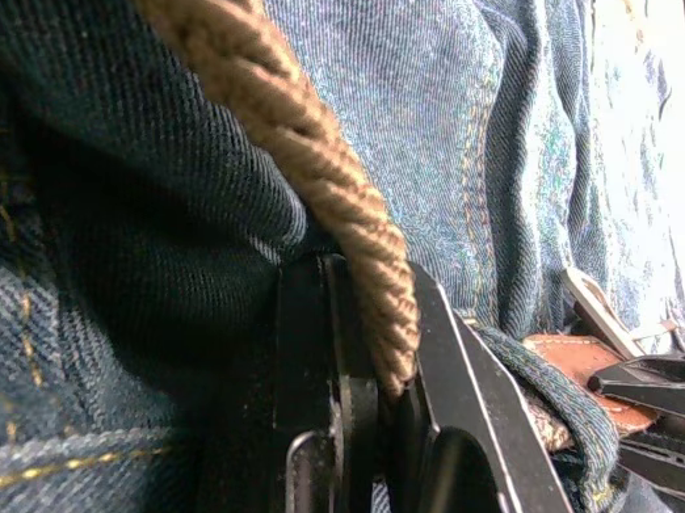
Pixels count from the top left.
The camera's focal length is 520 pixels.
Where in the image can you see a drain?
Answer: I can't find the drain in this picture.
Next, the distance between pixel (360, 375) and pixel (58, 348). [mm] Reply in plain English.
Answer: Somewhere around 37 mm.
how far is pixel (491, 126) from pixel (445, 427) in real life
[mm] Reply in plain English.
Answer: Roughly 105 mm in a straight line.
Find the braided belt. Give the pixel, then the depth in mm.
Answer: (305, 152), 55 mm
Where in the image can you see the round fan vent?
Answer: I can't tell, because I don't see any round fan vent.
